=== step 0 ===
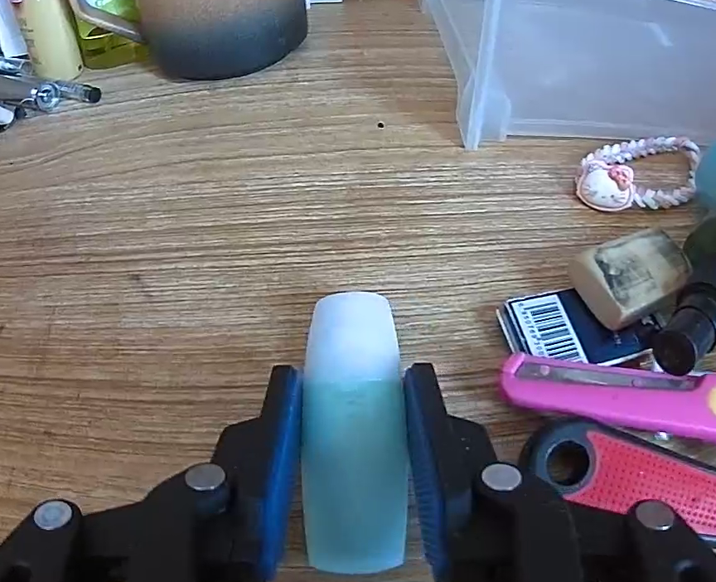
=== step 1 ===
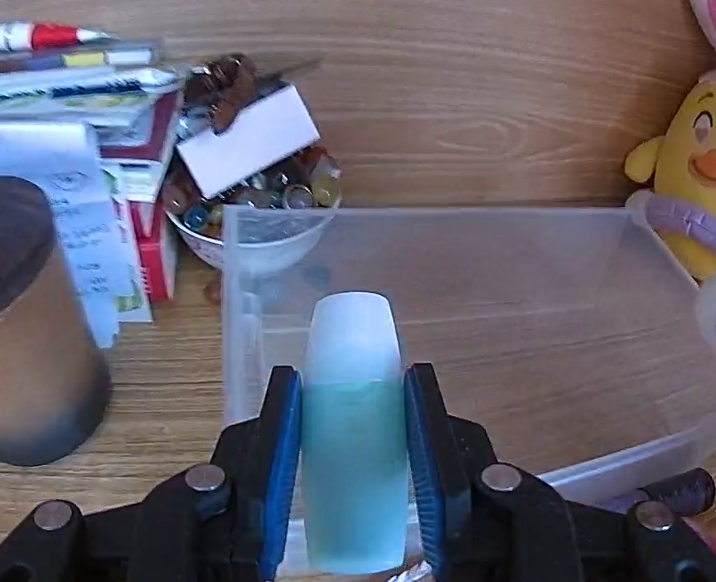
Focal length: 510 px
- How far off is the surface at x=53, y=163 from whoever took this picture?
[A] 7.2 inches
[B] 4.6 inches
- [A]
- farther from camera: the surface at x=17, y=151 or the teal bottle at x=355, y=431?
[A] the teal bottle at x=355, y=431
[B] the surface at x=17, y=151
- [B]
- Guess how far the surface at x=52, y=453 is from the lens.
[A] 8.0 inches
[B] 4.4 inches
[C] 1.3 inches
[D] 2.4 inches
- [A]
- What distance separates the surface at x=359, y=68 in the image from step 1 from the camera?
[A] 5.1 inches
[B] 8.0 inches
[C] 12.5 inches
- [C]
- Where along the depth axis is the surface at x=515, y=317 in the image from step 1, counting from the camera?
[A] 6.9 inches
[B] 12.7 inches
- [B]
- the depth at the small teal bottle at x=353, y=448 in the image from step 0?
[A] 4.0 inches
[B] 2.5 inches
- [A]
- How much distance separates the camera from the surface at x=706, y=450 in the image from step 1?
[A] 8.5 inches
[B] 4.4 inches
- [A]
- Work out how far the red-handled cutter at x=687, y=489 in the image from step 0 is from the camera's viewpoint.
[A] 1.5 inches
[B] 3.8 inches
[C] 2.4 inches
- [B]
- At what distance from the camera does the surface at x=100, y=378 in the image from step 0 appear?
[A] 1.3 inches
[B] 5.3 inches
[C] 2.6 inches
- [B]
